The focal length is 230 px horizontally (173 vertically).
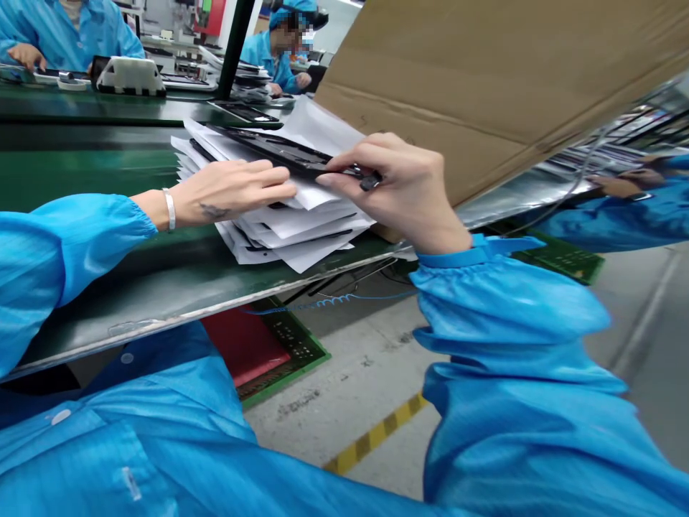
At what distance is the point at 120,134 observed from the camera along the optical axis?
2.609ft

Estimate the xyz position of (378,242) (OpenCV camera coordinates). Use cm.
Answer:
(5.3, -3.9, 51.3)

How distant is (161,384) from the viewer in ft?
0.81

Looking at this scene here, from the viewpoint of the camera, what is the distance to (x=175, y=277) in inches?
8.73

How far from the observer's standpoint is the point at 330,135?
1.321ft

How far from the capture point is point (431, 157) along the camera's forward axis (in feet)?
0.78

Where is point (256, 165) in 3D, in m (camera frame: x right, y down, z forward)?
(-0.067, -0.112, 0.202)

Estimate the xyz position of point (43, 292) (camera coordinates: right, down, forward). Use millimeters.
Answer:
(-190, 36, 81)

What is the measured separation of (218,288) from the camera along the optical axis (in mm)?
245

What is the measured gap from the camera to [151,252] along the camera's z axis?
0.743ft

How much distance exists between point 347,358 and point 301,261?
0.97 metres

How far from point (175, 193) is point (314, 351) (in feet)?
2.79

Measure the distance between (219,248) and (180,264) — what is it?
0.219 feet

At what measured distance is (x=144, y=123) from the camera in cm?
85.8

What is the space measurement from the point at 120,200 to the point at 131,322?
15.5cm

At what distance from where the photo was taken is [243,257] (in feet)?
0.94

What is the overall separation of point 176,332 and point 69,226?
1.156 feet

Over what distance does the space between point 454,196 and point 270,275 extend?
275 mm
